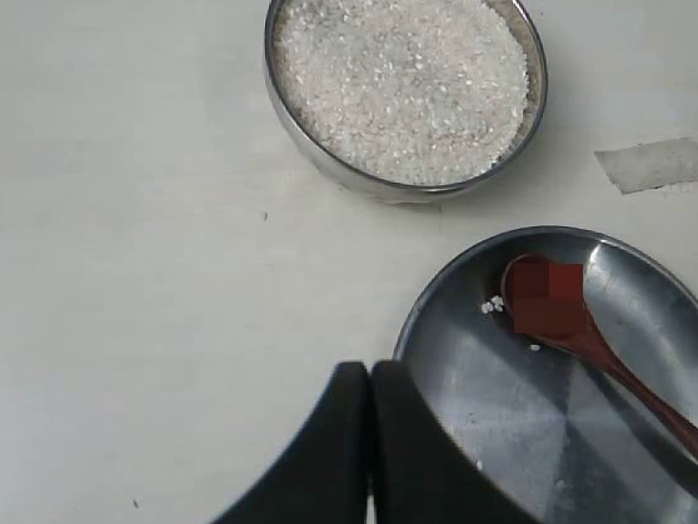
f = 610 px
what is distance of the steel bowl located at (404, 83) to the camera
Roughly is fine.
289 millimetres, roughly.
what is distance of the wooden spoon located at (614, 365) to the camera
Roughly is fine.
319 millimetres, roughly.
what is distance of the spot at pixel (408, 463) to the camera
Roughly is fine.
81 millimetres, roughly.
